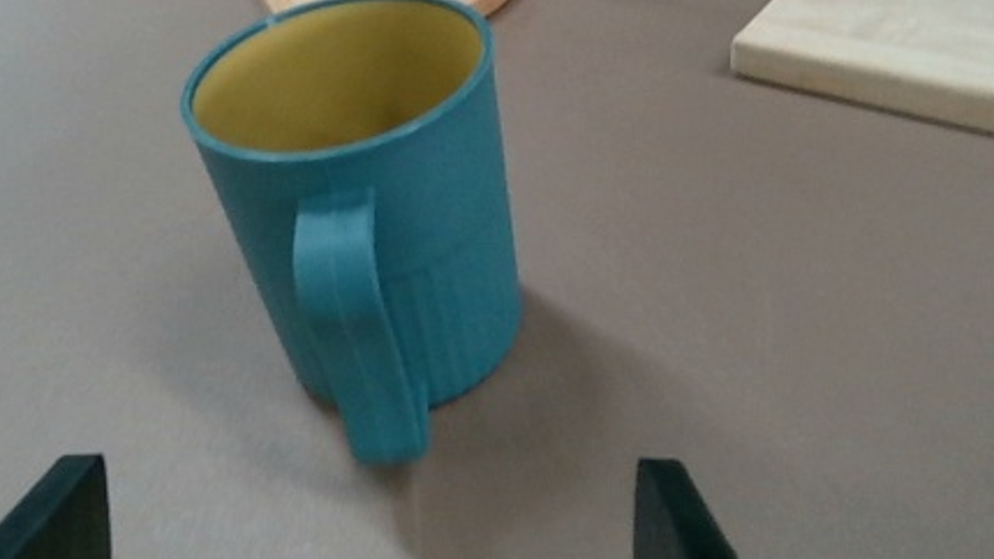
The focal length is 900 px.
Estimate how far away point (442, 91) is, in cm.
26.5
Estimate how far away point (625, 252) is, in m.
0.30
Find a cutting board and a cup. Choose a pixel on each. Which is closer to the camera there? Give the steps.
Cutting board: at (946, 12), depth ≈ 35.2 cm
Cup: at (340, 121), depth ≈ 28.2 cm
Depths: 28.2 < 35.2
Closer: cup
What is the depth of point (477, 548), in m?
0.22
